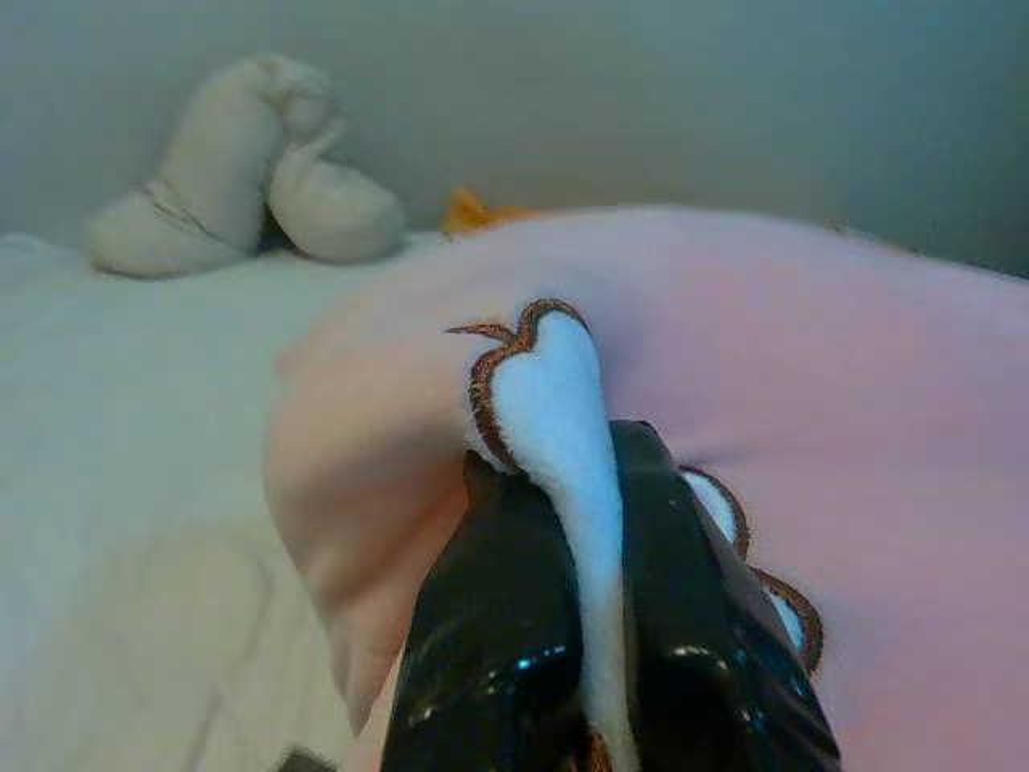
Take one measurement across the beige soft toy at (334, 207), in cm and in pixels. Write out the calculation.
Physical size ≈ 20.4 cm
Edges: (290, 143), (370, 258)
Apparent size = √((370 − 290)² + (258 − 143)²) = 140 px
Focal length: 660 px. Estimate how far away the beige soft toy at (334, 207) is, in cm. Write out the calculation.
Depth = focal length × physical size / apparent size = 660 × 20.4 / 140 = 96.2 cm
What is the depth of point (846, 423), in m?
0.123
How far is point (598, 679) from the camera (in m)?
0.061
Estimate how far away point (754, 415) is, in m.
0.120
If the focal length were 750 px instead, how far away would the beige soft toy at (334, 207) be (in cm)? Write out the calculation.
Depth = focal length × physical size / apparent size = 750 × 20.4 / 140 = 109.3 cm
